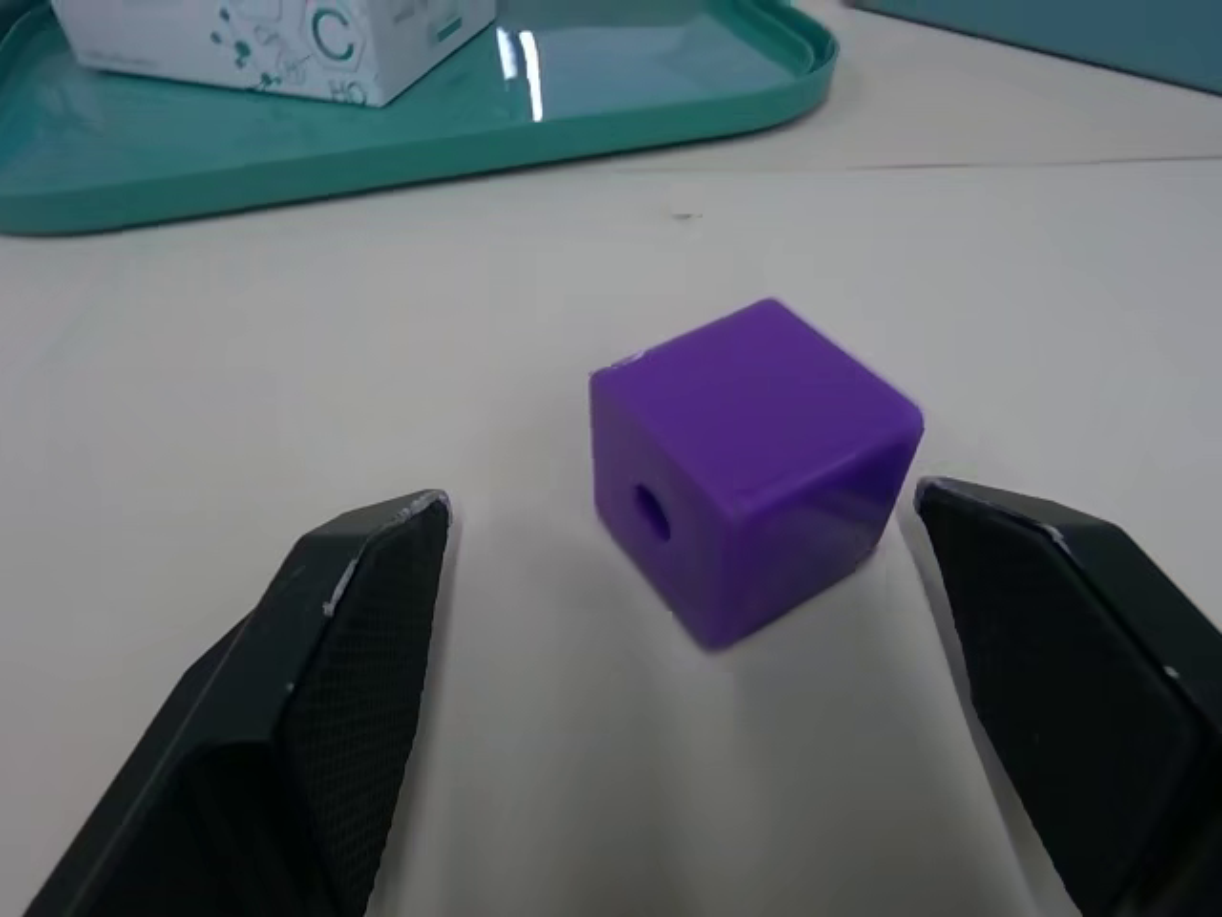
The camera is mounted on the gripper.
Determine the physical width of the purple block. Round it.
From the image, the width of the purple block is estimated at 0.04 m.
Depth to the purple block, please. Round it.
From the lens, the purple block is about 0.08 m away.
